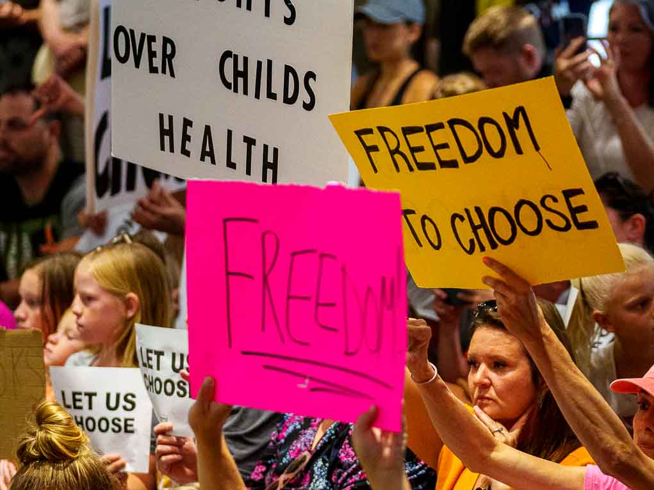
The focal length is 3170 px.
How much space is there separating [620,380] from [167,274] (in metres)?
3.90

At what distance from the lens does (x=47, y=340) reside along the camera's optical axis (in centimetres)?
1120

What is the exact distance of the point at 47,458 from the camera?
24.4 ft

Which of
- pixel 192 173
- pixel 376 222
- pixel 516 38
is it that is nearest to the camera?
pixel 376 222

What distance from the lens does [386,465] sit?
4.83 m

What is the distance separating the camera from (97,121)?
33.9 ft

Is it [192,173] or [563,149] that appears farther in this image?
[192,173]

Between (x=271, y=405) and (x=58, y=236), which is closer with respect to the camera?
(x=271, y=405)

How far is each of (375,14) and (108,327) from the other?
4.35 meters

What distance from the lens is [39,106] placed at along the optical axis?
14.9 meters

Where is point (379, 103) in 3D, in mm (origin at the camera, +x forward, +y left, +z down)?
(13711, -227, -611)

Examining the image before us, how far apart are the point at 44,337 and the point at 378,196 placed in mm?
6486

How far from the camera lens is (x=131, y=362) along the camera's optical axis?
1004cm

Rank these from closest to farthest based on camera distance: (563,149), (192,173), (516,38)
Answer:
(563,149) → (192,173) → (516,38)

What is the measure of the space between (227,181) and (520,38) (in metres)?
7.44

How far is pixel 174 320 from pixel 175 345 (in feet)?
9.68

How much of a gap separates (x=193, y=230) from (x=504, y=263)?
834 mm

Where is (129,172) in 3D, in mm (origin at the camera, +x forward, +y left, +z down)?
(10369, 645, -238)

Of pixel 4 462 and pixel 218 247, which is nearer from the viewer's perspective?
pixel 218 247

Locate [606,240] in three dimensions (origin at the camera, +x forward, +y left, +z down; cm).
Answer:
(602, -53, -1)

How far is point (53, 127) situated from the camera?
1453 centimetres

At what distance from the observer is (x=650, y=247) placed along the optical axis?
10563 millimetres

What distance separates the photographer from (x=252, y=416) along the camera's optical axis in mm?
9386
